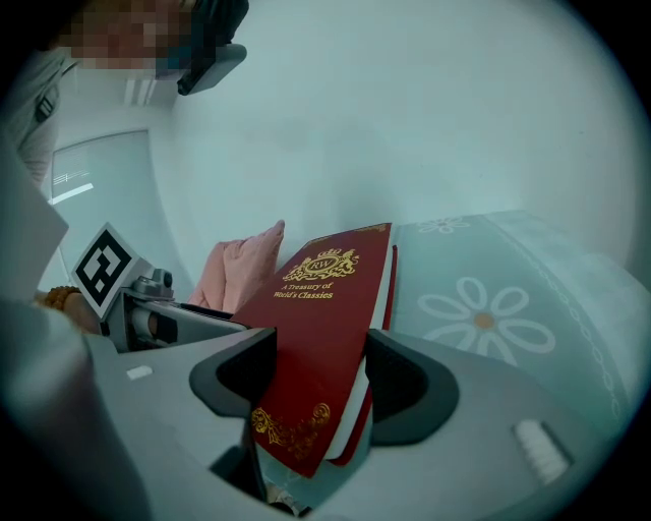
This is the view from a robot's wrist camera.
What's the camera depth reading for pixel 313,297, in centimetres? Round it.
13
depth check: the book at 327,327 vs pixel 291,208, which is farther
pixel 291,208
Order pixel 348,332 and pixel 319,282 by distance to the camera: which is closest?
pixel 348,332
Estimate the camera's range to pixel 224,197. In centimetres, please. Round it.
88
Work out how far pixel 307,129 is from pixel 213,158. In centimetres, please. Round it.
76
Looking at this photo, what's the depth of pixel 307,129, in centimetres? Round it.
51
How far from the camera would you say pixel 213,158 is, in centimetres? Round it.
80
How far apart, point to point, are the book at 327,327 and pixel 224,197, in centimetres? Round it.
112
